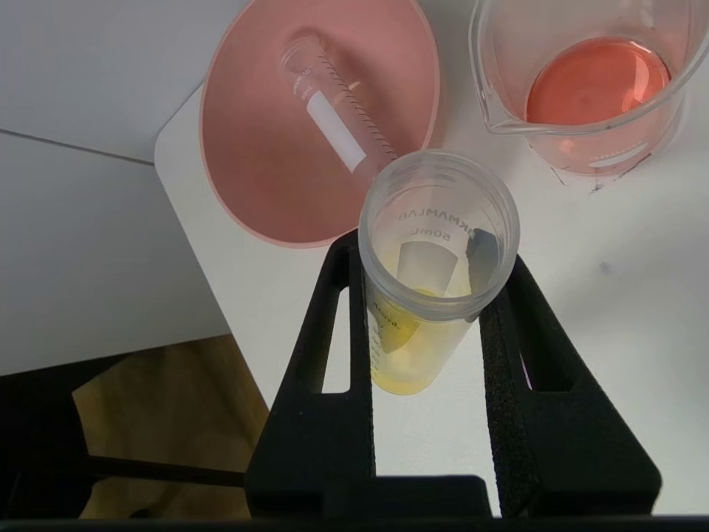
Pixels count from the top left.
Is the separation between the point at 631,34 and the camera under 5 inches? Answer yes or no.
no

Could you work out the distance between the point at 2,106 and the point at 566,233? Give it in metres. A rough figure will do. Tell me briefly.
The real-world distance between the point at 2,106 and the point at 566,233 is approximately 0.37 metres.

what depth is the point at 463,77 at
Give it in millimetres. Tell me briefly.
The point at 463,77 has a depth from the camera of 288 millimetres.

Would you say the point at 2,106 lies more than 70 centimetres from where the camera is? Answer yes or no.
no

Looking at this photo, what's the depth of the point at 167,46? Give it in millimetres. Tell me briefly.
Seen from the camera, the point at 167,46 lies at a depth of 346 millimetres.

